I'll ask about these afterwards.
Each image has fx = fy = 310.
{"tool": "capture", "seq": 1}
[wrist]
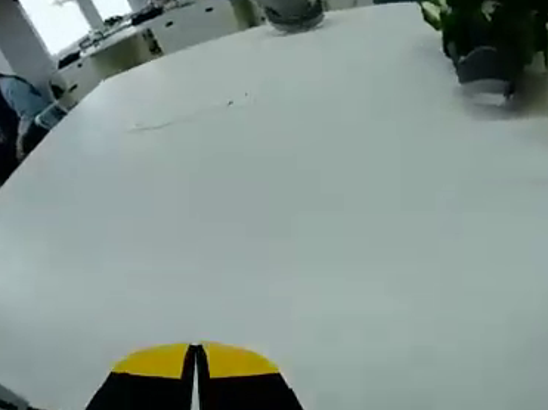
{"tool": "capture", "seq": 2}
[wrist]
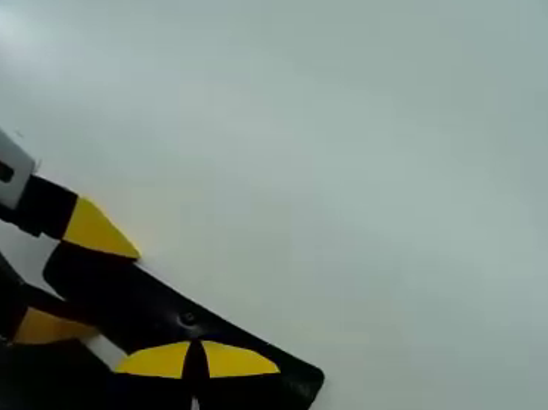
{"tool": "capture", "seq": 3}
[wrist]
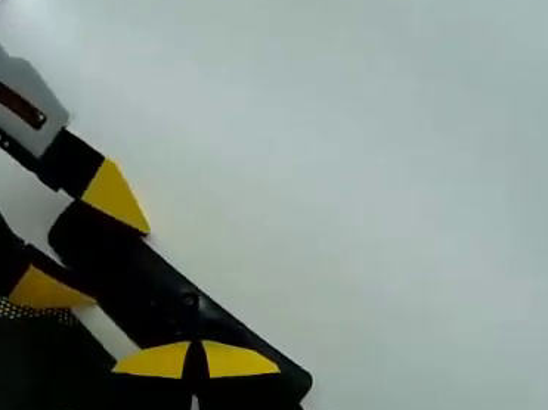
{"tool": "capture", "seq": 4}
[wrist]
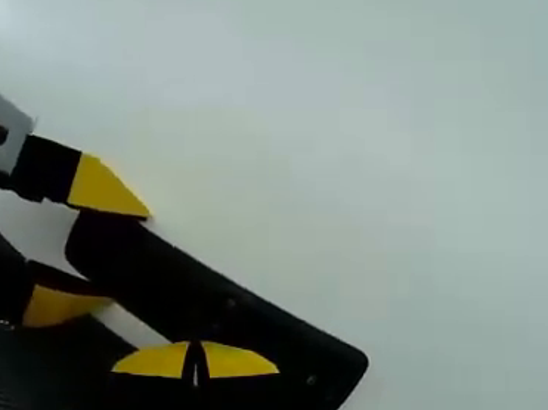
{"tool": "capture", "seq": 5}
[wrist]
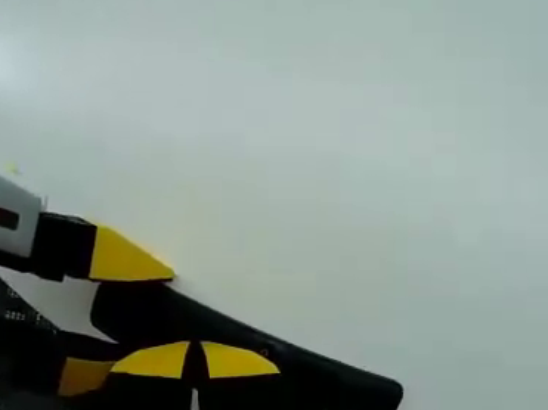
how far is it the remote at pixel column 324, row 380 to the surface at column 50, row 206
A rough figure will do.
~7 inches
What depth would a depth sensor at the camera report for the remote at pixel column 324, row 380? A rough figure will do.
~5 inches
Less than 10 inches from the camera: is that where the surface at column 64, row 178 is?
Yep
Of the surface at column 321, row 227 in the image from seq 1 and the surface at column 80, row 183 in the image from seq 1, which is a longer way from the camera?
The surface at column 80, row 183 in the image from seq 1
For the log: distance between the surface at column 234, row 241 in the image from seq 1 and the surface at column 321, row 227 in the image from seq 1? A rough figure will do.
~3 inches
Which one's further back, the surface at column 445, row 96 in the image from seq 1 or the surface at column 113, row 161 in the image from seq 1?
The surface at column 113, row 161 in the image from seq 1
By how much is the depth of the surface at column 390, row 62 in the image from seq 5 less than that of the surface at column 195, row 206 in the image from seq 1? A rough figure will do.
8 inches
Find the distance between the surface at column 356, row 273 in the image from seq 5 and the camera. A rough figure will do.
~5 inches
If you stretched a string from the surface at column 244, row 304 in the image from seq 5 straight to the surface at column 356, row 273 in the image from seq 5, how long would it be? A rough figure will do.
~2 inches
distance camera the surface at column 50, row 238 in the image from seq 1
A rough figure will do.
~15 inches
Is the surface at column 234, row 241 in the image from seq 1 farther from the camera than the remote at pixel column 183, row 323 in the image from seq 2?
Yep
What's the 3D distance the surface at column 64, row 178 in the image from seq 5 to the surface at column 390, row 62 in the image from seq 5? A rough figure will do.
~8 inches
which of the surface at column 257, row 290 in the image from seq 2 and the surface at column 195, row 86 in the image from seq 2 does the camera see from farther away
The surface at column 195, row 86 in the image from seq 2
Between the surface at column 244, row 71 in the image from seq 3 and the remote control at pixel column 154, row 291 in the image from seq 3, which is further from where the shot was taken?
The surface at column 244, row 71 in the image from seq 3
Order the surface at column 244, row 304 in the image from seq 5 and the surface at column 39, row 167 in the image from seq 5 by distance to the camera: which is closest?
The surface at column 244, row 304 in the image from seq 5
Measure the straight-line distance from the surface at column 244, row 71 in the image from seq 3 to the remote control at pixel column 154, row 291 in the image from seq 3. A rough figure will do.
~6 inches
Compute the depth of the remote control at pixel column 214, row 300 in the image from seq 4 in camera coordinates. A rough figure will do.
~5 inches
